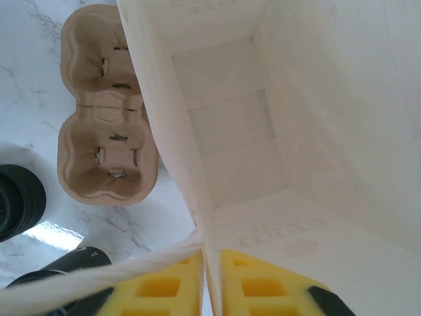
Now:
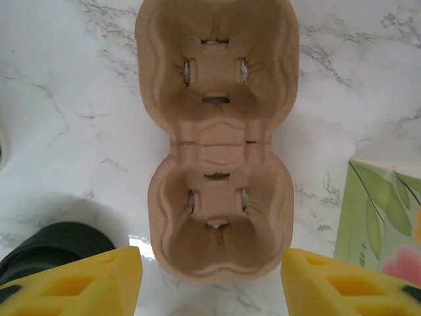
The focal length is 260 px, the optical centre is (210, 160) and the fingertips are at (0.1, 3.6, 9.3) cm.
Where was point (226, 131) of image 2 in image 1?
[112, 99]
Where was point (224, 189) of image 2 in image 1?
[123, 148]
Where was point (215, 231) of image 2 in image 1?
[113, 177]
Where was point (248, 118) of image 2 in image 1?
[131, 94]
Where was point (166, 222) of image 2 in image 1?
[69, 157]
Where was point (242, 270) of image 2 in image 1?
[119, 197]
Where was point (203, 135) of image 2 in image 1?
[96, 100]
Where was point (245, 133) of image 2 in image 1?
[124, 102]
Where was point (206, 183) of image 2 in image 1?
[110, 142]
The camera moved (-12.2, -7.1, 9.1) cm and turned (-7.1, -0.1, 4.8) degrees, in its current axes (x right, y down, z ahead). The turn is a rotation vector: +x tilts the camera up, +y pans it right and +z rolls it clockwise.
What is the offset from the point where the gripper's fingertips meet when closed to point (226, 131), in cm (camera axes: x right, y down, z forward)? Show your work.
Same point in image 1: (112, 99)
Lens distortion: small
Corrected for the turn = (112, 99) rotated by (7.1, 0.1, -4.8) degrees = (103, 73)
Disparity in x = 103 − 226 = -123 px
Pixels from centre = 103 − 210 = -107 px
Depth = (focal length × move right − pixels from centre × move ahead) / disparity = (260 × (-12.2) − (-107) × 9.1) / (-123) = (-3172 − (-973.7)) / (-123) = -2198.3 / (-123) = 17.9 cm
Right of the camera = (x − centre x) × depth / focal length = (226 − 210) × 17.9 / 260 = 1.1 cm
Down from the camera = (y − centre y) × depth / focal length = (131 − 160) × 17.9 / 260 = -2.0 cm
Offset = (right, down, depth) − fingertips = (1.1, -2.0, 17.9) − (0.1, 3.6, 9.3) = (1.0, -5.6, 8.6) cm
Between the fingers? no
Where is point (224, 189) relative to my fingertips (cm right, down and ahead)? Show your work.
Same point in image 1: (123, 148)
Lens distortion: small
Corrected for the turn = (123, 148) rotated by (7.1, 0.1, -4.8) degrees = (120, 123)
Disparity in x = 120 − 224 = -104 px
Pixels from centre = 120 − 210 = -90 px
Depth = (focal length × move right − pixels from centre × move ahead) / disparity = (260 × (-12.2) − (-90) × 9.1) / (-104) = (-3172 − (-819)) / (-104) = -2353 / (-104) = 22.6 cm
Right of the camera = (x − centre x) × depth / focal length = (224 − 210) × 22.6 / 260 = 1.2 cm
Down from the camera = (y − centre y) × depth / focal length = (189 − 160) × 22.6 / 260 = 2.5 cm
Offset = (right, down, depth) − fingertips = (1.2, 2.5, 22.6) − (0.1, 3.6, 9.3) = (1.1, -1.1, 13.3) cm
Between the fingers? no
